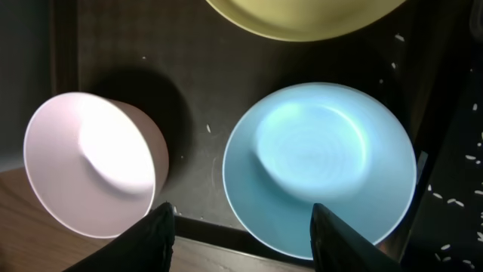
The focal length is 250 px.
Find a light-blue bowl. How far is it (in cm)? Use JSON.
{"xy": [319, 147], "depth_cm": 19.5}
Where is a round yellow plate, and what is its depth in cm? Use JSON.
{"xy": [285, 20], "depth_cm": 18.2}
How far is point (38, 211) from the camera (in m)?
0.276
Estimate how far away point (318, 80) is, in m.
0.188
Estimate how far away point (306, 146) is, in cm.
19.7
